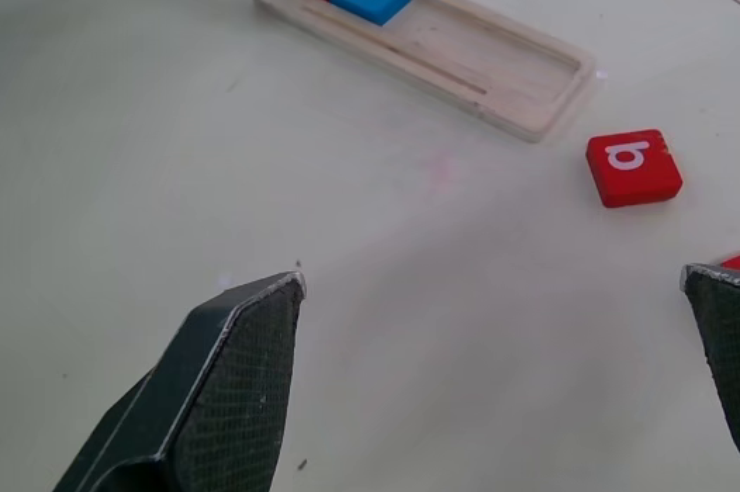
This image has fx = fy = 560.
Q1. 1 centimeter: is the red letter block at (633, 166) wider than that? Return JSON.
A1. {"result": true}

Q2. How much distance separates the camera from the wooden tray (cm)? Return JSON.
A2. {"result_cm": 25.9}

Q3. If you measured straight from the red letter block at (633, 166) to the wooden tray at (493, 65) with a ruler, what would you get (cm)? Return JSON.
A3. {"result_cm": 8.5}

